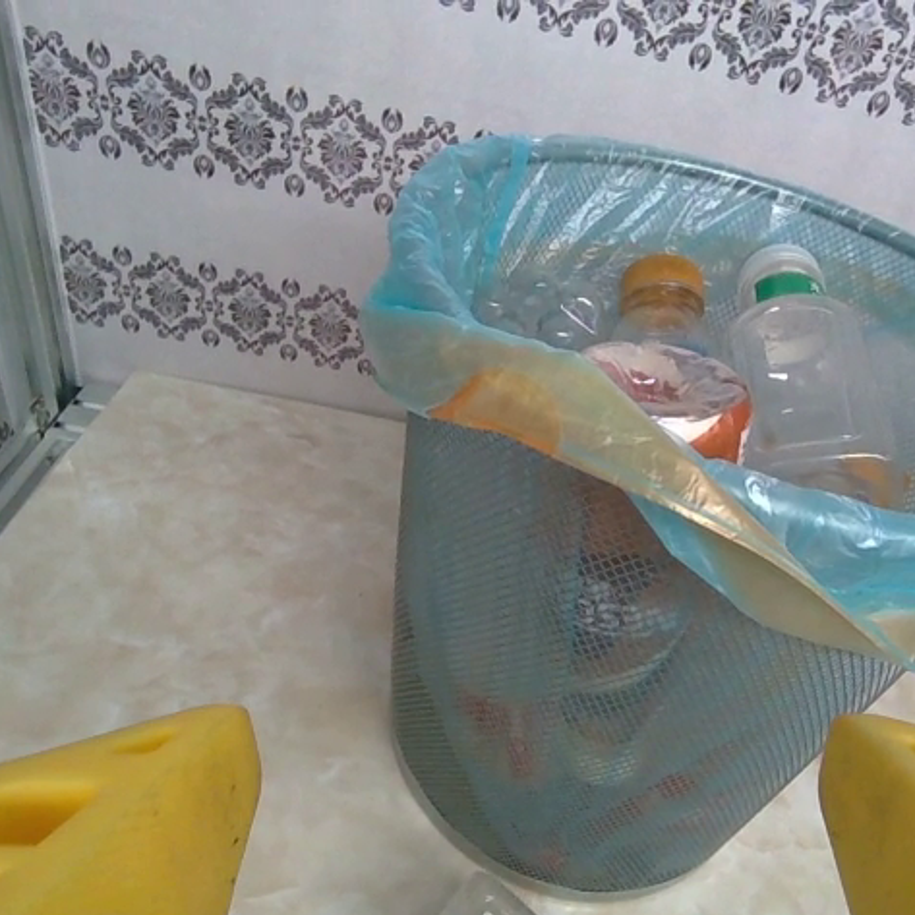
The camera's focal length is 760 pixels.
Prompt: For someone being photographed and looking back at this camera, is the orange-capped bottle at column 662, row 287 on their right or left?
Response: left

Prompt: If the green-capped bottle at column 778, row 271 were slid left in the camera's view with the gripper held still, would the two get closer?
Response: yes

